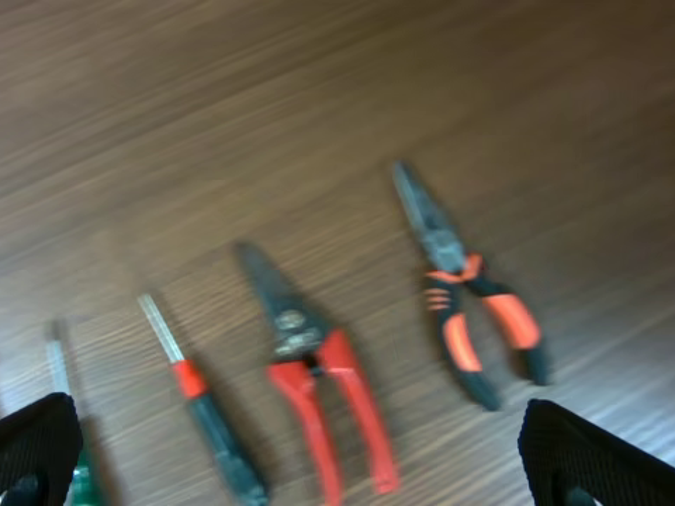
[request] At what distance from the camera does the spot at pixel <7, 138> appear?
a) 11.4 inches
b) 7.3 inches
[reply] a)
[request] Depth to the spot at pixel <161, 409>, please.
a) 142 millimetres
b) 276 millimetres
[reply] b)
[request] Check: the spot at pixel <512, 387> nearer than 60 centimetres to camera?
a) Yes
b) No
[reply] a)
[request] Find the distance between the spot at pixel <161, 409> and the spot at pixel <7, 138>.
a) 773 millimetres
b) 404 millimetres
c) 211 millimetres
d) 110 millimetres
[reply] c)
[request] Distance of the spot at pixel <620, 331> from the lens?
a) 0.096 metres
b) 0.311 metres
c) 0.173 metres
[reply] b)
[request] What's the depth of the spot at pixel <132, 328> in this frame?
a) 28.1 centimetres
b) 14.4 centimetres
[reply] a)
